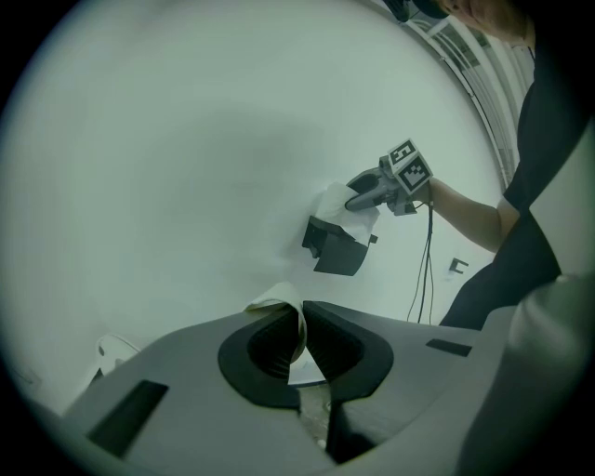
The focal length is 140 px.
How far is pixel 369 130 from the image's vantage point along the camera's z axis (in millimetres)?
372

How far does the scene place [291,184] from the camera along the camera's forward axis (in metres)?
0.379

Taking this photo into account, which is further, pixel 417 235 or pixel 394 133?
pixel 417 235

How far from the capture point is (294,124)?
0.332 metres

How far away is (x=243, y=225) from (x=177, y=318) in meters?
0.492

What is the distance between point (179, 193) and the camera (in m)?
0.315

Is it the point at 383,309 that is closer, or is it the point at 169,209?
the point at 169,209

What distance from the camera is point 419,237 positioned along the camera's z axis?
537mm

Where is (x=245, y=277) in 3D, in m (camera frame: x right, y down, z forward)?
(-0.167, 0.131, 0.430)

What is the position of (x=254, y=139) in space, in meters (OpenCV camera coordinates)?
(-0.116, -0.262, 0.324)

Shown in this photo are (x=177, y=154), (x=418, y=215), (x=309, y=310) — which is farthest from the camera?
(x=418, y=215)

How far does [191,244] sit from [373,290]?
708 millimetres

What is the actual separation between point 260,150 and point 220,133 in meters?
0.123

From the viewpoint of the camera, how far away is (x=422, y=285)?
646 mm

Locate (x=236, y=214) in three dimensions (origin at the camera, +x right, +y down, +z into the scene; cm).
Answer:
(-17.0, -6.4, 37.1)

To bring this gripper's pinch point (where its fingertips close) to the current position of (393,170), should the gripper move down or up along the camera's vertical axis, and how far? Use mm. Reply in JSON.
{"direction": "up", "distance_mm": 174}

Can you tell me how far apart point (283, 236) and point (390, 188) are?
0.302 m

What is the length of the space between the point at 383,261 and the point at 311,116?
1.894 feet

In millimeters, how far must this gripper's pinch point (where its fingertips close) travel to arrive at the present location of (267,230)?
315

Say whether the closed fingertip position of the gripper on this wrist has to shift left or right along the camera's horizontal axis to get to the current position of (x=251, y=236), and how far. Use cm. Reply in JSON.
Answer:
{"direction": "left", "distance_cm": 14.2}

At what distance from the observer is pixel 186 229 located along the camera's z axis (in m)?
0.346

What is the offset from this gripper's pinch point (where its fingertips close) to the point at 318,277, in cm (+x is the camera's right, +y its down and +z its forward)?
(6.5, 8.8, 36.8)

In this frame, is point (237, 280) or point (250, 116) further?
point (237, 280)

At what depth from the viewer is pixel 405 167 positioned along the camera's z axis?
19.7 centimetres

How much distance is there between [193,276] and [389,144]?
0.813m

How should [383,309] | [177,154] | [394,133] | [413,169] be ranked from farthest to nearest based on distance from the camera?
[383,309]
[394,133]
[177,154]
[413,169]

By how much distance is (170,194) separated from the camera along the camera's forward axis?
1.010 feet
